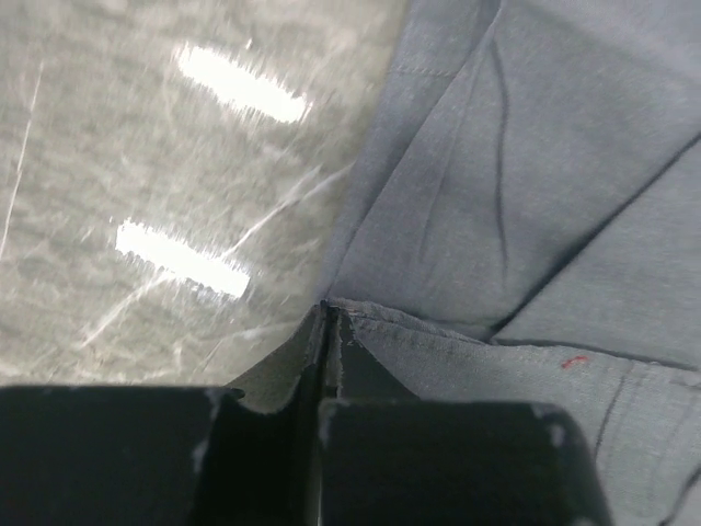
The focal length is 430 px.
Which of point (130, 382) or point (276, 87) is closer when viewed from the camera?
point (276, 87)

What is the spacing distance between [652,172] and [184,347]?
183 mm

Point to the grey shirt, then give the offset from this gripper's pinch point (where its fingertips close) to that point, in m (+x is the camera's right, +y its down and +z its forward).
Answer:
(460,219), offset (0.046, -0.034, 0.004)

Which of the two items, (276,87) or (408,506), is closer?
(408,506)

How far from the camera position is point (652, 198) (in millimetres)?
153

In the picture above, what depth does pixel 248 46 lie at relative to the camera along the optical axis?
137 mm

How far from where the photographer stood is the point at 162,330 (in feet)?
0.52

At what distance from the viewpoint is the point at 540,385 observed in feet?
0.55

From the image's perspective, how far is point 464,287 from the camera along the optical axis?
158 mm

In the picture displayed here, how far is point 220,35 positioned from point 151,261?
7.9cm

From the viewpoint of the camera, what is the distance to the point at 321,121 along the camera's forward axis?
144mm

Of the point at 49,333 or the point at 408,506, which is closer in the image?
the point at 408,506

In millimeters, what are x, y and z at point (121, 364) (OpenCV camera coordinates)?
(-87, 37, 162)

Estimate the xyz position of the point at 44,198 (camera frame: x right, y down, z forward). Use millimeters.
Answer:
(-103, -23, 144)

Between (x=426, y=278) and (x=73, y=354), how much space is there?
0.14 m

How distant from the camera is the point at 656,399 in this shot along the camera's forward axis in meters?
0.17

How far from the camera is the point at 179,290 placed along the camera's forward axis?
0.16 metres

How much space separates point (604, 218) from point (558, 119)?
1.59 inches
